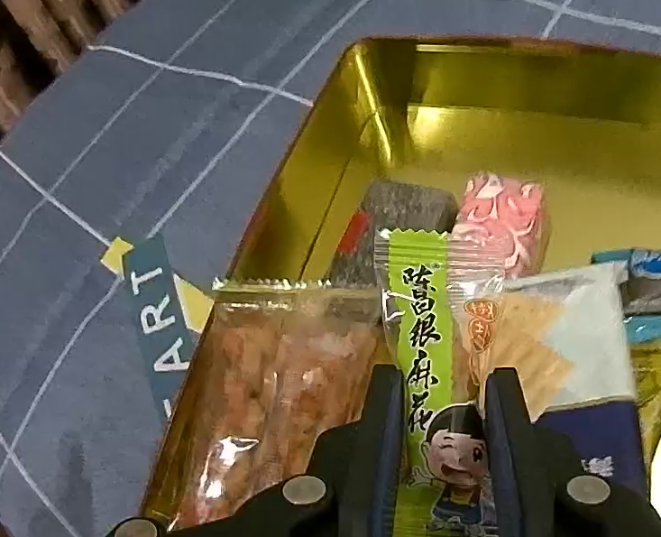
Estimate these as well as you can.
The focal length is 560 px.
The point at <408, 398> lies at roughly 11.4 centimetres from the camera.
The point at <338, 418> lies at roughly 15.6 centimetres from the camera.
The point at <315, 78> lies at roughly 31.2 centimetres from the camera.
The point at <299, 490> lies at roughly 8.2 centimetres from the camera.
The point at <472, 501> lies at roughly 10.5 centimetres from the camera.
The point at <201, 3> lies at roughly 41.6 centimetres from the camera.
